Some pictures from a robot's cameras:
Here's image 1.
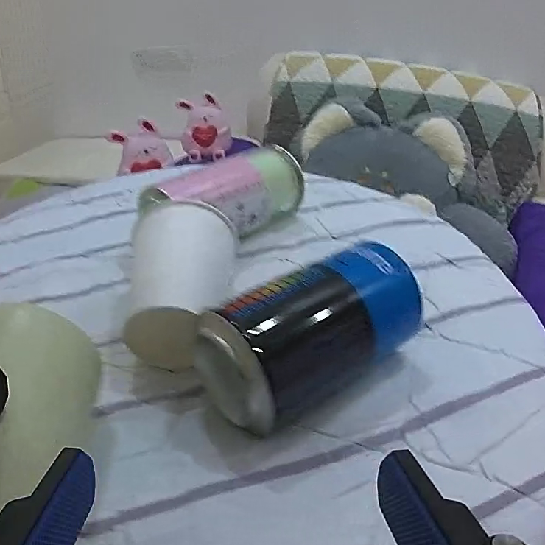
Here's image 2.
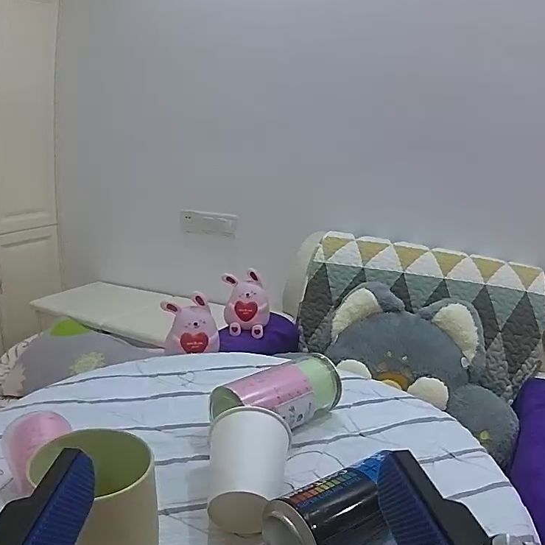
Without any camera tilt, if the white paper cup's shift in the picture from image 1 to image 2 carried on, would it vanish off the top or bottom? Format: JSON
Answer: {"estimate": "bottom"}
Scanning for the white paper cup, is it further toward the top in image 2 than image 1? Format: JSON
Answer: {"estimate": "no"}
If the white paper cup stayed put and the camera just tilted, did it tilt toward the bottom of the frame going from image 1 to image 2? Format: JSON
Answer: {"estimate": "no"}
